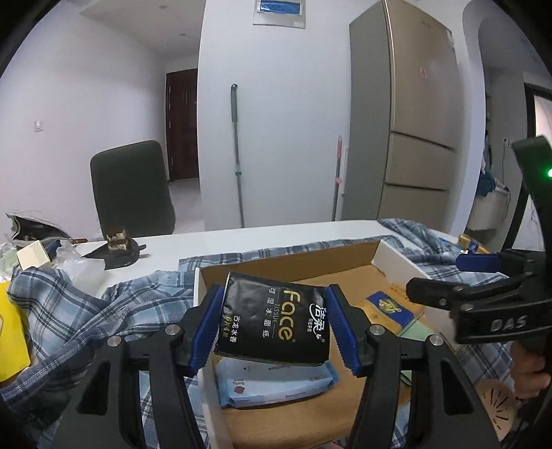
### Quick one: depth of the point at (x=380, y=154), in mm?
about 907 millimetres

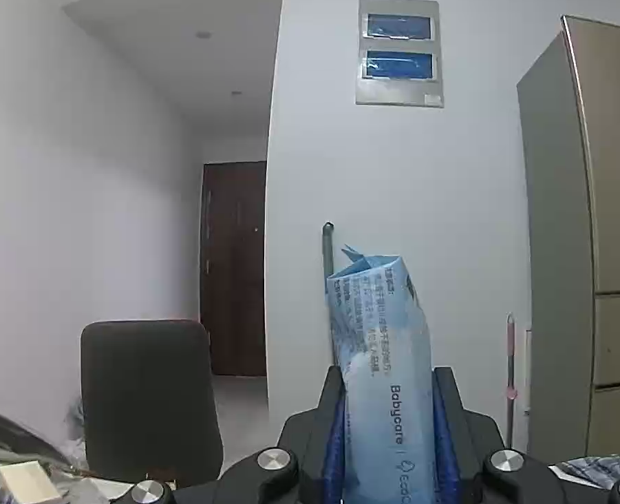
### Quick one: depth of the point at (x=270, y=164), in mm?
about 1523 millimetres

